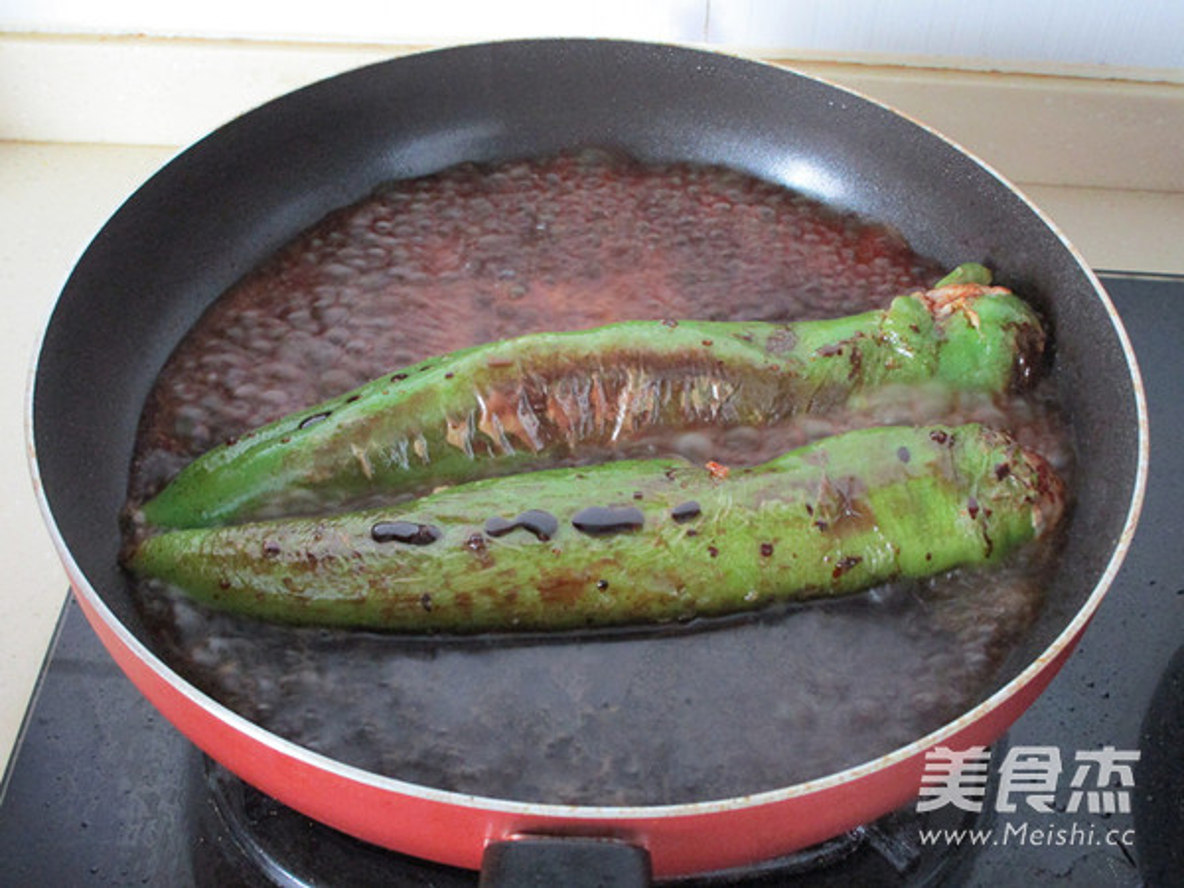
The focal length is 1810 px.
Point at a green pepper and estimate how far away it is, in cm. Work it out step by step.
Location: (634, 535)
Opposite edges: (145, 575), (1060, 496)
Span in pixels = √((1060 − 145)² + (575 − 496)²) = 918 px
Actual span ≈ 20.9 cm
Distance = focal length × actual span / span in pixels = 1810 × 20.9 / 918 = 41.2 cm
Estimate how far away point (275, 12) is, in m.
0.590
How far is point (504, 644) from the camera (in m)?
0.410
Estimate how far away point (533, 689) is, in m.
0.402
